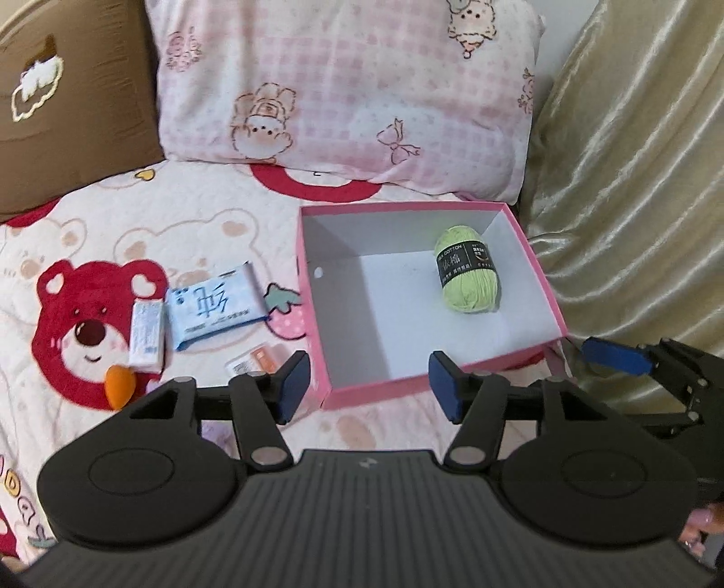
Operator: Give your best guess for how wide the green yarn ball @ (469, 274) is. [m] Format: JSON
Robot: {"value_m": 0.074}
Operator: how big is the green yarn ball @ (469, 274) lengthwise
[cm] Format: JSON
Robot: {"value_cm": 12.1}
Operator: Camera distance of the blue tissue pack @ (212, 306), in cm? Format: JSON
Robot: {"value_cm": 37.7}
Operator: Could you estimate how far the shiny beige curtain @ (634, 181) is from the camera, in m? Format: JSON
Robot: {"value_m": 0.536}
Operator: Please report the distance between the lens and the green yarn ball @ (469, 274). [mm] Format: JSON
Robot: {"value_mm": 411}
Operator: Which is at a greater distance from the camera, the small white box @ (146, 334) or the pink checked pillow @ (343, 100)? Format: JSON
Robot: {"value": "pink checked pillow"}
